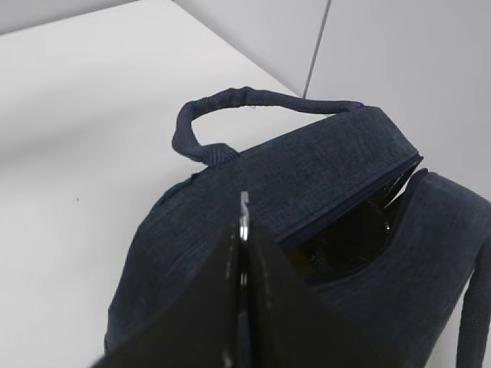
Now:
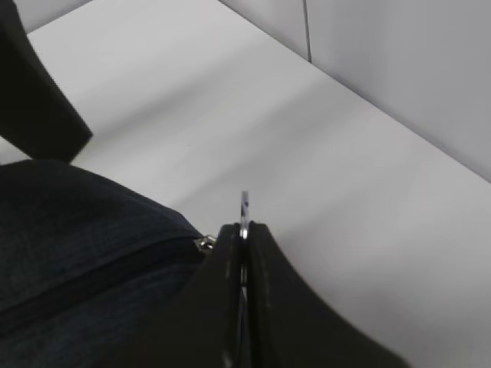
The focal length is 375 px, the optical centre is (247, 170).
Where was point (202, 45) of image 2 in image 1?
[214, 81]
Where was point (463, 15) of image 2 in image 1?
[422, 98]
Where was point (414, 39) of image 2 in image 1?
[387, 106]
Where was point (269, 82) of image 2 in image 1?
[275, 117]
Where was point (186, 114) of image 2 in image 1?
[216, 132]
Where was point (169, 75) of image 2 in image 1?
[192, 100]
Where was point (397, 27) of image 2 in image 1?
[377, 97]
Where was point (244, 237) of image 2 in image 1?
on the gripper
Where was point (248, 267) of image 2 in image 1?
on the gripper
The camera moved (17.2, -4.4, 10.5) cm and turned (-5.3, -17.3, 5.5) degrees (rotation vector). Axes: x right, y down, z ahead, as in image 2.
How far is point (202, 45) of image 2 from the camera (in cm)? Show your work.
Match in image 1: (214, 81)
Lens distortion: small
Without the rotation = (214, 81) rotated by (5.3, 17.3, -5.5) degrees = (318, 40)
Shift in x = 318 − 202 = 116 px
Pixels from centre = 318 − 247 = 71 px
Depth = (focal length × move right − pixels from centre × move ahead) / shift = (375 × 17.2 − 71 × 10.5) / 116 = (6450 − 745.5) / 116 = 5704.5 / 116 = 49.2 cm
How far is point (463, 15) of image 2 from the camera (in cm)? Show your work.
Match in image 1: (422, 98)
Lens distortion: small
Without the rotation = (422, 98) rotated by (5.3, 17.3, -5.5) degrees = (584, 13)
Shift in x = 584 − 463 = 121 px
Pixels from centre = 584 − 247 = 337 px
Depth = (focal length × move right − pixels from centre × move ahead) / shift = (375 × 17.2 − 337 × 10.5) / 121 = (6450 − 3538.5) / 121 = 2911.5 / 121 = 24.1 cm
